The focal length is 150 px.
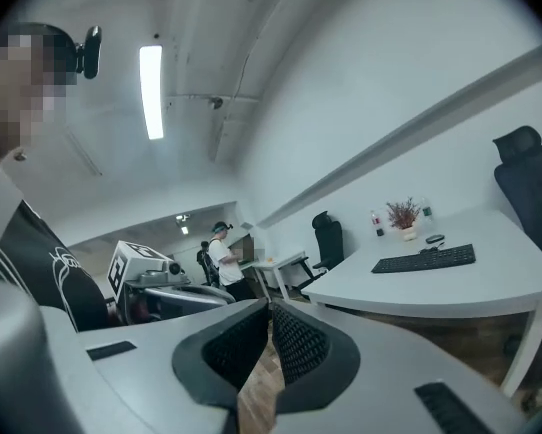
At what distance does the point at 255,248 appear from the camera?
328.8cm

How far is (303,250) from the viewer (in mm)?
2219

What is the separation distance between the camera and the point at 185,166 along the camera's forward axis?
282.1 cm

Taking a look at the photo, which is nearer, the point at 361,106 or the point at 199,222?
the point at 361,106

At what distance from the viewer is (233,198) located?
3.076 meters

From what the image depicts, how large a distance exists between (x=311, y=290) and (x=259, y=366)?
43.67 inches

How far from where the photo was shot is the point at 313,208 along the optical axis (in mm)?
1886

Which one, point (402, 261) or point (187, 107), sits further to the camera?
point (187, 107)

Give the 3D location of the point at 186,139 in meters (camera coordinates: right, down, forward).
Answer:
(-1.480, -1.385, 2.345)

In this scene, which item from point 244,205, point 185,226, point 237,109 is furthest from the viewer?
point 185,226

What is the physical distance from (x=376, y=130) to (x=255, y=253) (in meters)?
3.072

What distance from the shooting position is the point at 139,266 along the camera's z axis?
0.145m

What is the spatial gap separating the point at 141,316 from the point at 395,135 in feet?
5.213

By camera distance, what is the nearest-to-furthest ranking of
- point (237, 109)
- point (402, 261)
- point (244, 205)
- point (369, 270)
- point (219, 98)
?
point (402, 261), point (369, 270), point (219, 98), point (237, 109), point (244, 205)

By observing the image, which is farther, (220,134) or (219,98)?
(220,134)

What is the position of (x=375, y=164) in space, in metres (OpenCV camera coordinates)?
(0.902, -0.469, 1.138)

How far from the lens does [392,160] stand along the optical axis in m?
1.009

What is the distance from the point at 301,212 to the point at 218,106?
1.772 meters

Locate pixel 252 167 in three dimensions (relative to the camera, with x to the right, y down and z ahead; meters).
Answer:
(-0.328, -0.883, 2.639)

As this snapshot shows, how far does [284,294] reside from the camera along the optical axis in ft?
6.334

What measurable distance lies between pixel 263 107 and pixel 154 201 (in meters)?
2.437

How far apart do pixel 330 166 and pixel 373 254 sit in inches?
35.77

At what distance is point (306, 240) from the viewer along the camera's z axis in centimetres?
211.8
